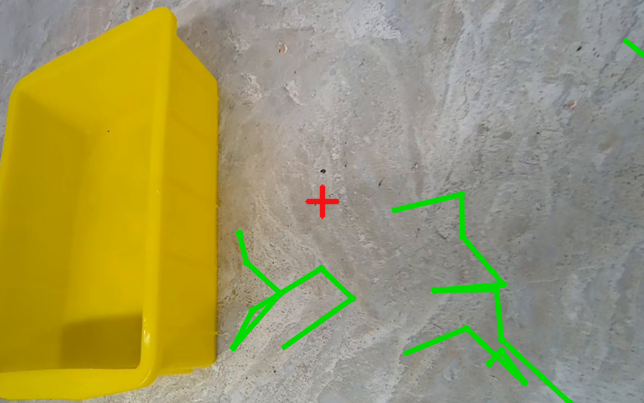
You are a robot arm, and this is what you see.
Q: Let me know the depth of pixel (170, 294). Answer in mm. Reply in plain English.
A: Maybe 229 millimeters.
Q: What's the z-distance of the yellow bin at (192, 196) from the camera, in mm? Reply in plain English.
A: Depth: 272 millimeters.
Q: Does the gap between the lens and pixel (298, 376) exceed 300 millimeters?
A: no
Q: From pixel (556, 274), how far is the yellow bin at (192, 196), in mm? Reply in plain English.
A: About 221 millimeters, straight-line.
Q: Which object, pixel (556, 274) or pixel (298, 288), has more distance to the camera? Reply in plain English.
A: My answer is pixel (298, 288).
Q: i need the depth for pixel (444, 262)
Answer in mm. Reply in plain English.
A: I'd estimate 236 millimeters.
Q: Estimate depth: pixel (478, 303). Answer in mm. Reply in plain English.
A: Its depth is about 224 millimeters.
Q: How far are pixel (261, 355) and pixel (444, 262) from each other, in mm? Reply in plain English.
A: 128 millimeters or so.
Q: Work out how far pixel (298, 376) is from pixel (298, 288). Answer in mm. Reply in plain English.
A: About 51 millimeters apart.
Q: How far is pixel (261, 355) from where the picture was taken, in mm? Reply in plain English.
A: Estimated at 257 millimeters.
